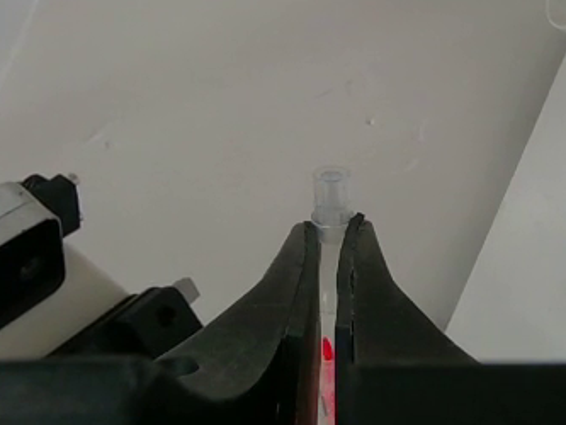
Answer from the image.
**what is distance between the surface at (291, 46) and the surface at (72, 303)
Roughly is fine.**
My estimate is 21 inches.

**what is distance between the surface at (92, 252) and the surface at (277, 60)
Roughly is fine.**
My estimate is 11 inches.

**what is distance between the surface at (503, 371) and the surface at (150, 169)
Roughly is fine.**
My estimate is 29 inches.

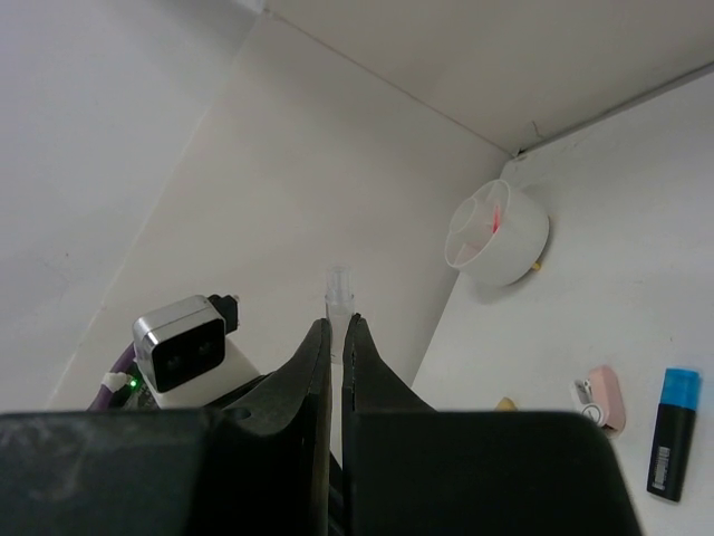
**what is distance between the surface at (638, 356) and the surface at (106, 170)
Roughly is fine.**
My estimate is 32 inches.

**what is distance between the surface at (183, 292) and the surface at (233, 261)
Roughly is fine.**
My estimate is 4 inches.

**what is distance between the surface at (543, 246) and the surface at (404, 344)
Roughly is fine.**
My estimate is 13 inches.

